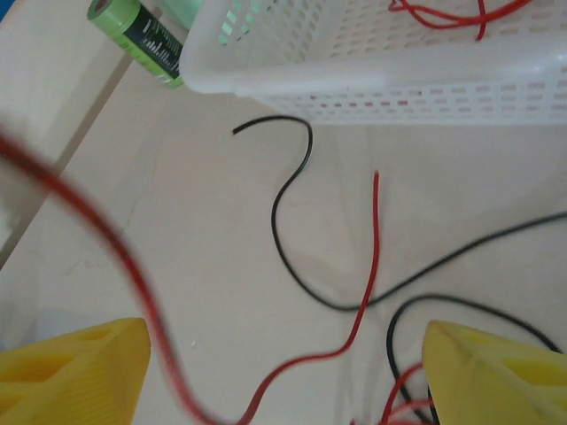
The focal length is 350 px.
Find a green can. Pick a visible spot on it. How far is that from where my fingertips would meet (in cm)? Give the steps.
Where the fingertips would meet: pixel (286, 336), depth: about 9.4 cm
Green can: pixel (142, 32), depth: about 35.5 cm
Forward = object depth - fingertip depth = 35.5 - 9.4 = 26.1 cm
Right of the fingertips: about -14.5 cm
Down from the fingertips: about -21.9 cm
Total distance = sqrt(forward^2 + right^2 + down^2) = sqrt(26.1^2 + (-14.5)^2 + (-21.9)^2) = 37.0 cm
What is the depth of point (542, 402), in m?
0.056
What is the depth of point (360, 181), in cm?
25.0
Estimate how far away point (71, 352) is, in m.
0.072
